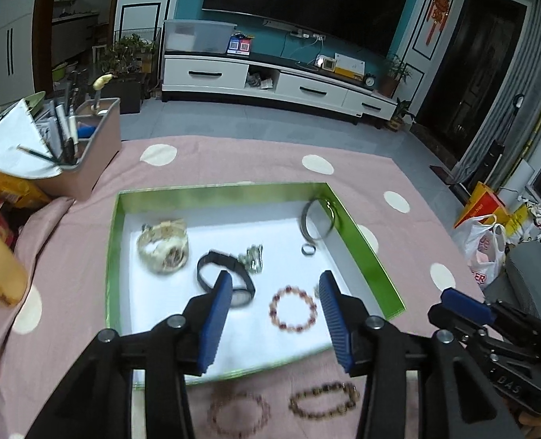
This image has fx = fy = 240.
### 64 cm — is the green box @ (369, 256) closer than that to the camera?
yes

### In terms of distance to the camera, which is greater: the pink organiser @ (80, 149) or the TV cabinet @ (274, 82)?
TV cabinet

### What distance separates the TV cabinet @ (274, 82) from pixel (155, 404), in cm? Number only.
192.1

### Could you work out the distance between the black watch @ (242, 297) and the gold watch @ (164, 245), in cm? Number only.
10.0

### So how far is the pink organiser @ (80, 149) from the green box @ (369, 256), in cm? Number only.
43.7

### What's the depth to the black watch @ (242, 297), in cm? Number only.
24.6

